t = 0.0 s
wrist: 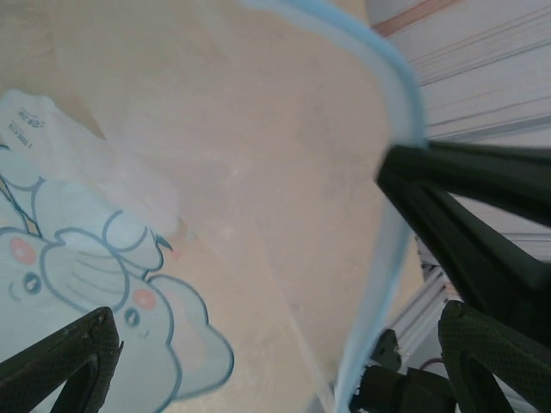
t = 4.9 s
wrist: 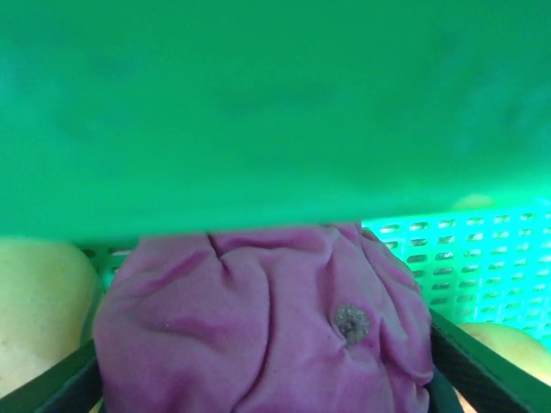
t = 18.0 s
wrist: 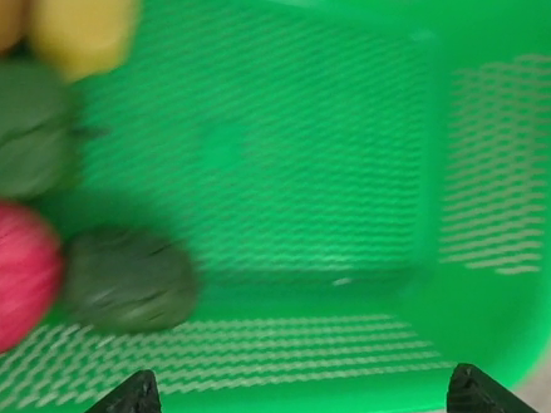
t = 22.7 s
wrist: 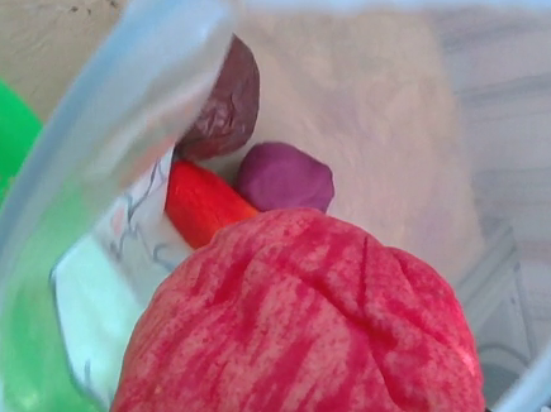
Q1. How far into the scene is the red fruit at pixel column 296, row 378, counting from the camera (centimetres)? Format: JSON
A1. {"result_cm": 6.9}

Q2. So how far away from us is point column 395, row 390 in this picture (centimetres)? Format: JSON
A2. {"result_cm": 6.9}

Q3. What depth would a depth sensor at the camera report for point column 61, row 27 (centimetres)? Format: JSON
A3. {"result_cm": 29.9}

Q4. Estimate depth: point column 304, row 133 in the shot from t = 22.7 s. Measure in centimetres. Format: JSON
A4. {"result_cm": 42.5}

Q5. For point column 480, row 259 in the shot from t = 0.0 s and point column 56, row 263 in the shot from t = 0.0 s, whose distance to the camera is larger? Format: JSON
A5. {"result": "point column 56, row 263 in the shot from t = 0.0 s"}

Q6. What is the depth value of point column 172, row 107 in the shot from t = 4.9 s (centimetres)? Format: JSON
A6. {"result_cm": 10.1}

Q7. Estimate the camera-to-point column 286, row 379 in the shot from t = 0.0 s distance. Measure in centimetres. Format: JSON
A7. {"result_cm": 40.2}

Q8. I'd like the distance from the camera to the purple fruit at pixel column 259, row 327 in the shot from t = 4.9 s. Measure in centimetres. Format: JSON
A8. {"result_cm": 6.9}

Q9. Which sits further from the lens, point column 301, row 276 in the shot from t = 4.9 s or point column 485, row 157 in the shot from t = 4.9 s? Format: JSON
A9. {"result": "point column 485, row 157 in the shot from t = 4.9 s"}

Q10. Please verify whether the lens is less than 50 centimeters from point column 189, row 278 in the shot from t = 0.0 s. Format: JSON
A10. {"result": true}

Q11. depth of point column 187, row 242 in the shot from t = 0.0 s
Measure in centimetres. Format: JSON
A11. {"result_cm": 32.9}

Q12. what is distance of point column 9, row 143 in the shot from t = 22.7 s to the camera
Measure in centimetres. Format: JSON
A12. {"result_cm": 19.7}

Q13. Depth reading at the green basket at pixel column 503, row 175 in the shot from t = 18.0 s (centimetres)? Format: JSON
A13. {"result_cm": 30.2}

